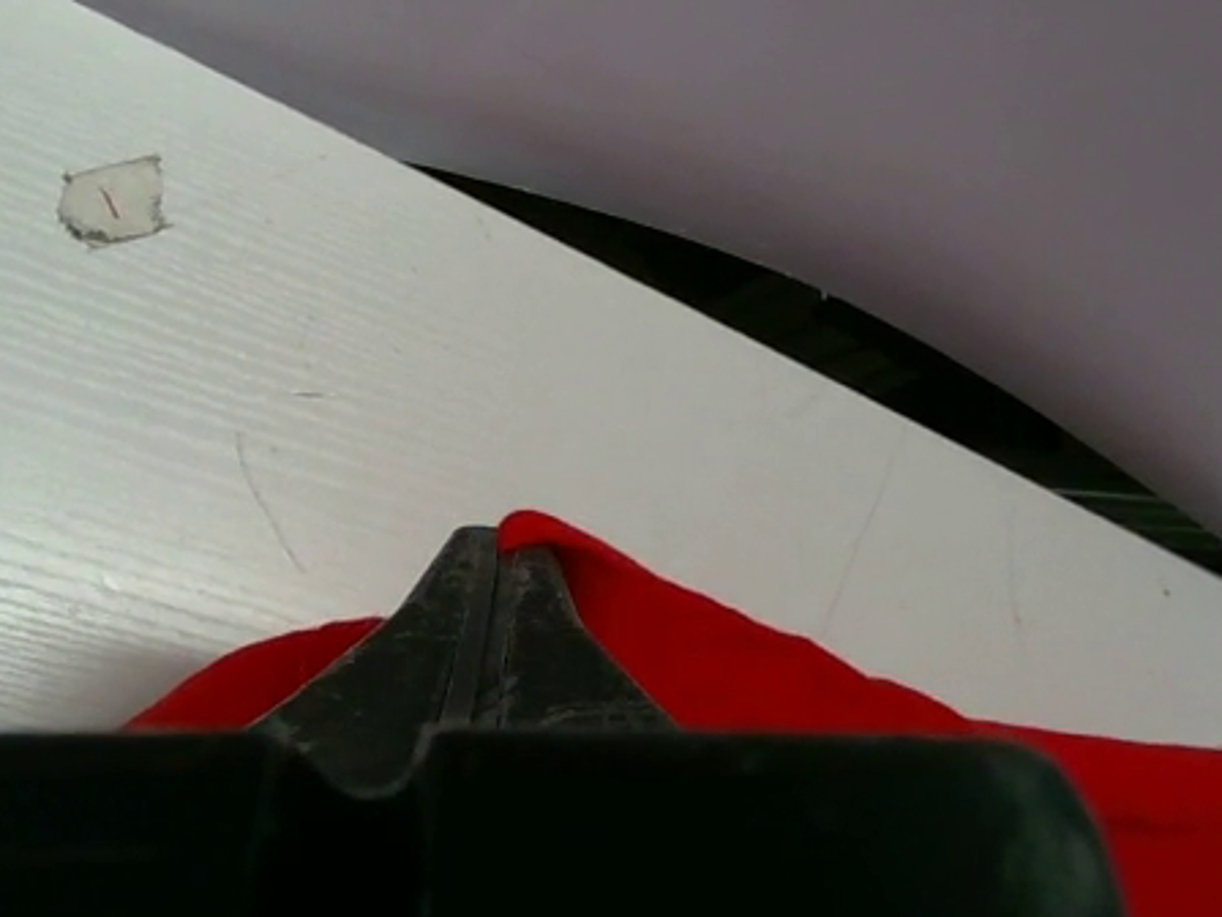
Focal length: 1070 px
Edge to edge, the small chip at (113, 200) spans 2.7 centimetres.
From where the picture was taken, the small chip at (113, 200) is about 27.5 centimetres away.
